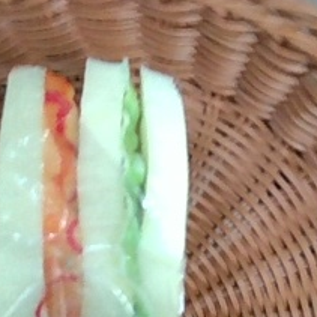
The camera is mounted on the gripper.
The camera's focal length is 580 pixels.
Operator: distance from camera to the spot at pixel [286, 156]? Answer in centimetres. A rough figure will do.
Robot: It's roughly 24 centimetres from the lens.
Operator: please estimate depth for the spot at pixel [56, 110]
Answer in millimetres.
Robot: Its depth is about 144 millimetres.
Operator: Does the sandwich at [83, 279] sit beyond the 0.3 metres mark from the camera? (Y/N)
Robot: N.
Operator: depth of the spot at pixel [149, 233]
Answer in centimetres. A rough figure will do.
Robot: Roughly 13 centimetres.
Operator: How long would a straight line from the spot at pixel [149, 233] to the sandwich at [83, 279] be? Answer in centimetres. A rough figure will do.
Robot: Estimated: 2 centimetres.
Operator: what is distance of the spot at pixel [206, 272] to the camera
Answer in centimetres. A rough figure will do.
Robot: Its depth is about 24 centimetres.
